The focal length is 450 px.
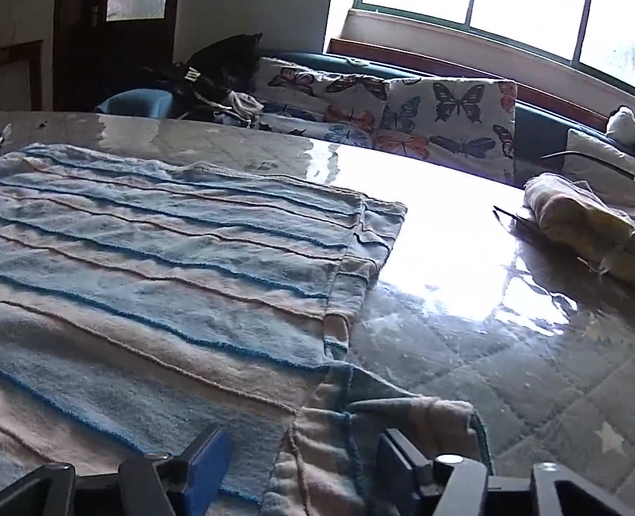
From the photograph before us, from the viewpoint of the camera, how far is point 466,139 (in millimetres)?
1810

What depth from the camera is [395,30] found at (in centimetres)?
243.2

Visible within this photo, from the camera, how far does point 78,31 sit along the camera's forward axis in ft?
7.573

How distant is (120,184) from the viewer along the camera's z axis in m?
0.398

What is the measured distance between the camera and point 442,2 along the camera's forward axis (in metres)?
2.421

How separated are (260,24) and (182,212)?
6.584 ft

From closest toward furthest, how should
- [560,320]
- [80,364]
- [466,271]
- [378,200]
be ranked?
1. [80,364]
2. [560,320]
3. [466,271]
4. [378,200]

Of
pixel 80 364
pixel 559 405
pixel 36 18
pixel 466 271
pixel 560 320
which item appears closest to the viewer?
pixel 80 364

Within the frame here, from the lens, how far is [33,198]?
13.84 inches

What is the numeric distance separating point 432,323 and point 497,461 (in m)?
0.102

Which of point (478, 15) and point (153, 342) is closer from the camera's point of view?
point (153, 342)

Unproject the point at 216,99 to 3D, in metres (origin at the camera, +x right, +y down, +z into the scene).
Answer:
(-0.382, -0.621, 1.659)

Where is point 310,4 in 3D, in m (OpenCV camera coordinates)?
(-0.024, -1.230, 1.948)

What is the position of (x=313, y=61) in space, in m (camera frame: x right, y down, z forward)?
(-0.013, -0.912, 1.963)

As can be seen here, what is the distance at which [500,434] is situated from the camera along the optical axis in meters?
0.192

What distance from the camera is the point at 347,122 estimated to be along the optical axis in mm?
1875

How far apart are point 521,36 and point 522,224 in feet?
8.482

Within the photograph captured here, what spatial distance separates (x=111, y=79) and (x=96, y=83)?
0.408ft

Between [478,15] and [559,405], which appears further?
[478,15]

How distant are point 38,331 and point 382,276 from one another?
21.5 centimetres

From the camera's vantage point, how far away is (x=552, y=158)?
1.830m

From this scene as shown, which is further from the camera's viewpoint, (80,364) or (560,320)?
(560,320)

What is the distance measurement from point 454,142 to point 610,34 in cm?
164.6
